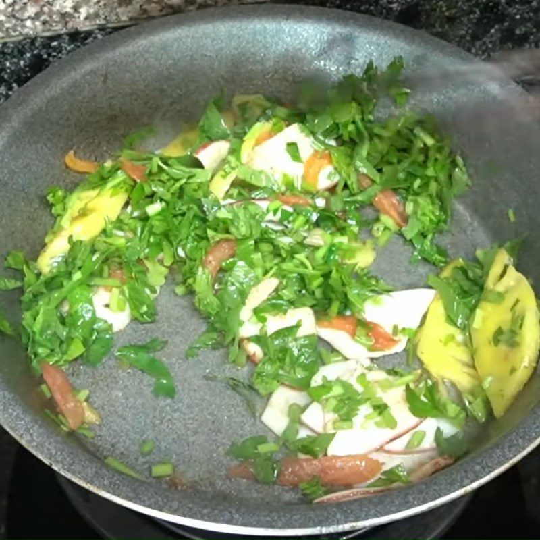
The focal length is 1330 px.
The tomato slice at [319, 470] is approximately 1 centimeter in width.
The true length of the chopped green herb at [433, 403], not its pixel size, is 3 centimeters.
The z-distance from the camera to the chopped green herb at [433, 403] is 54 centimeters.
